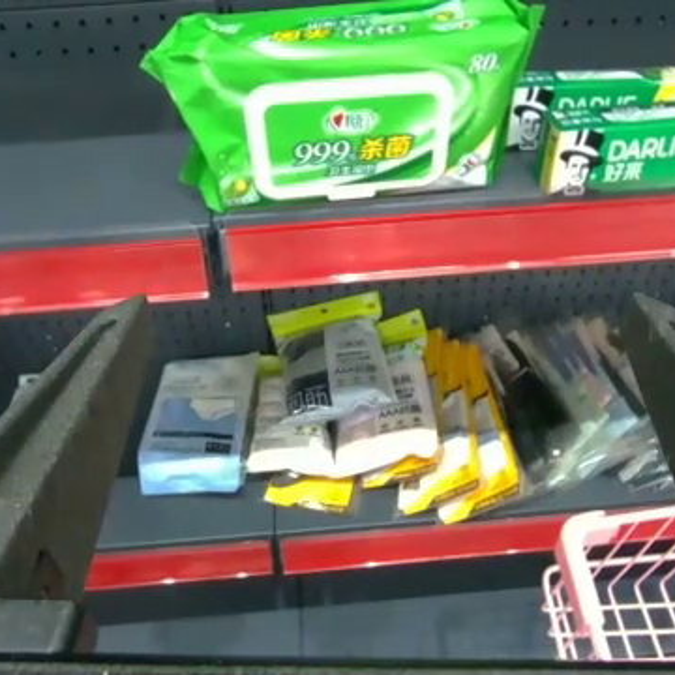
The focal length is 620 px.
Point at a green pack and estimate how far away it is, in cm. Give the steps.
Position in the image: (342, 100)
Edge pixels: (182, 114), (513, 91)
Apparent span = sqrt((513 - 182)^2 + (114 - 91)^2) = 332 px
True span: about 18.3 cm
Depth = focal length * true span / apparent span = 620 * 18.3 / 332 = 34.2 cm
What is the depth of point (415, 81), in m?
0.324
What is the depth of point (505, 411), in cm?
70.8
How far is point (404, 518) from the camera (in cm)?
65.9
